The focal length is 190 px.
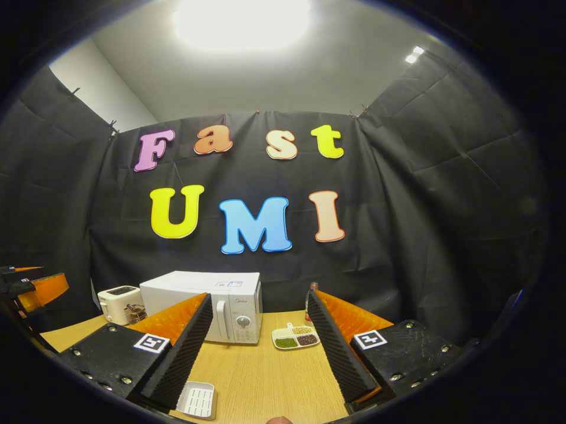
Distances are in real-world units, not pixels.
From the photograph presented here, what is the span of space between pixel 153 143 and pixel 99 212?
631 mm

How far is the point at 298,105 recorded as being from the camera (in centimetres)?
231.7

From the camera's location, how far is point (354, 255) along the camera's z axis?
0.909 meters

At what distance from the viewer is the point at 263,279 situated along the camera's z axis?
0.856 m

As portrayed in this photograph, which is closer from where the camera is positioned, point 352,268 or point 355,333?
point 355,333

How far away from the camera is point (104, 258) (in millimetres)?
698

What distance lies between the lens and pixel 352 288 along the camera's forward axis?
85.8cm

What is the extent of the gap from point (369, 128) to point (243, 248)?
43.21 inches

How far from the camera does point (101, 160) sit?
815 millimetres

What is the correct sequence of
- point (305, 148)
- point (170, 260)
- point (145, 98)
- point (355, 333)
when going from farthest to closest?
point (145, 98) > point (305, 148) > point (170, 260) > point (355, 333)

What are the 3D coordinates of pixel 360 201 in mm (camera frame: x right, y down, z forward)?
(428, -68, 979)

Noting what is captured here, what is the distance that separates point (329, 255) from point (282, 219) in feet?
1.035

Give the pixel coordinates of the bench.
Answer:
[267,376]

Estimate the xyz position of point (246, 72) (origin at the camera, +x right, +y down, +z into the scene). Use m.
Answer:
(-0.360, -1.919, 1.665)

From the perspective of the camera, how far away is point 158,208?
0.864 m

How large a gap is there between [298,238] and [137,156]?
1.163 meters

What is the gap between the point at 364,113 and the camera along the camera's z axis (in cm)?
103.2

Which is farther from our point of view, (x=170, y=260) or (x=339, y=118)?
(x=339, y=118)
